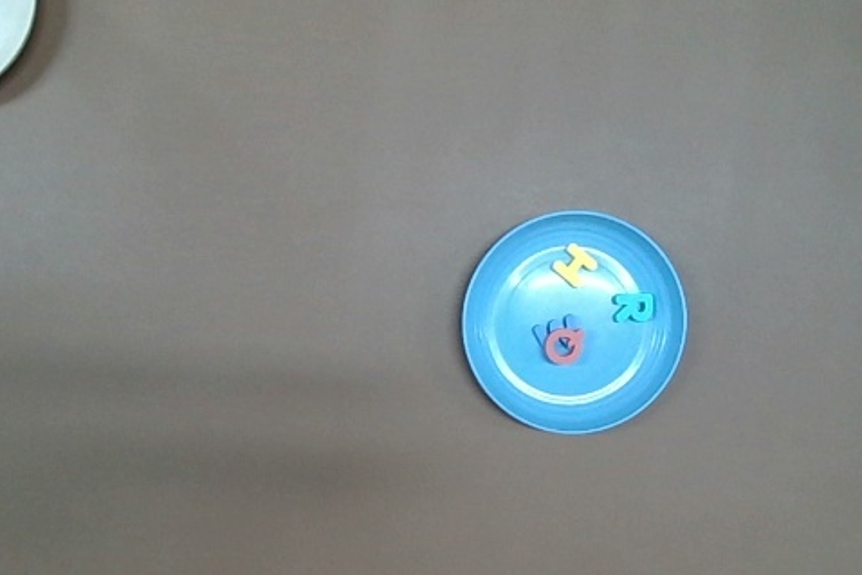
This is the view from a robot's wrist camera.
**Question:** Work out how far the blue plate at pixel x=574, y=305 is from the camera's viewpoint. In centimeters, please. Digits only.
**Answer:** 63.3

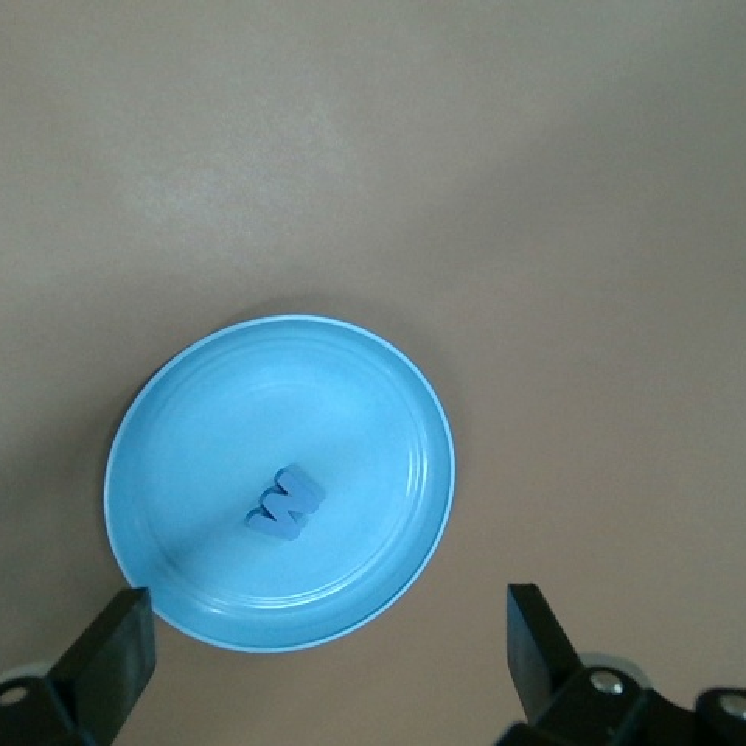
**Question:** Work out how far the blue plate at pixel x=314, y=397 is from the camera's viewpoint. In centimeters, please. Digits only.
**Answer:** 35.4

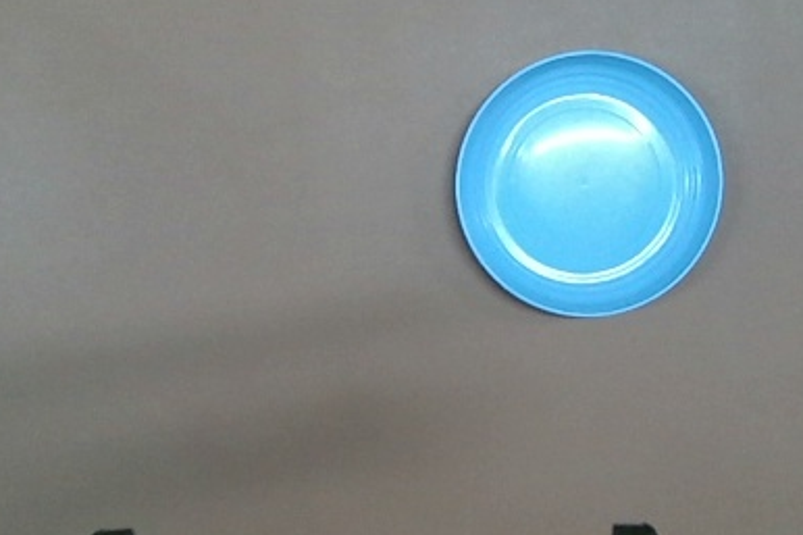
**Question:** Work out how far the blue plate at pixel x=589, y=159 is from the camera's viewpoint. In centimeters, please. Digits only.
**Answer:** 61.5

